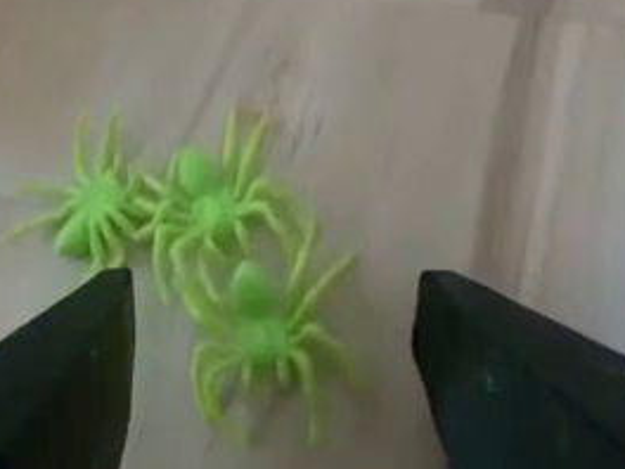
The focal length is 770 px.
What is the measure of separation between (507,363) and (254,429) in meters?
0.040

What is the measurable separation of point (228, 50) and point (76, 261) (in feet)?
0.139

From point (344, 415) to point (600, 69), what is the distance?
0.059 m

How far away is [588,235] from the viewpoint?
4.14 inches

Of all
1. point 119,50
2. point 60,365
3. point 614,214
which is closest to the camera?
point 60,365

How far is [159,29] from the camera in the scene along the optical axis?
0.418ft

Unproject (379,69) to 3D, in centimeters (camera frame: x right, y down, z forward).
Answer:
(1.0, -2.5, 11.7)

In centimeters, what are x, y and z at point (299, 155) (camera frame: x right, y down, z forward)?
(-0.2, -1.2, 11.6)

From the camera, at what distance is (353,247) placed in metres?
0.111

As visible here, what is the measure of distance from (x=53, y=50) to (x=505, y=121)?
7.8 centimetres

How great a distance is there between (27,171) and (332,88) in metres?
0.054

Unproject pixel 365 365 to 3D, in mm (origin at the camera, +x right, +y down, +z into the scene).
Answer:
(7, 18, 107)

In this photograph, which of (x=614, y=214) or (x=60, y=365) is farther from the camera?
(x=614, y=214)

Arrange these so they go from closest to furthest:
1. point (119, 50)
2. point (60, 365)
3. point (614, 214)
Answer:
point (60, 365), point (614, 214), point (119, 50)

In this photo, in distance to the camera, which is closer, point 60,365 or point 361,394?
point 60,365

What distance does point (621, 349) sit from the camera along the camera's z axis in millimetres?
101

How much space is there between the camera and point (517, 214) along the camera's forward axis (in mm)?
108

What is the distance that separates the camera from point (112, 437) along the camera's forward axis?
8.8 centimetres

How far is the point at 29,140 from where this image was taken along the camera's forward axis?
128mm

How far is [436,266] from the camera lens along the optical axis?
0.355 feet

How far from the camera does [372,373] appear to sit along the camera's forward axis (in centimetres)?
10.7

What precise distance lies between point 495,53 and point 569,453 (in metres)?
0.060

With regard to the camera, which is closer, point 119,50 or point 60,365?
point 60,365
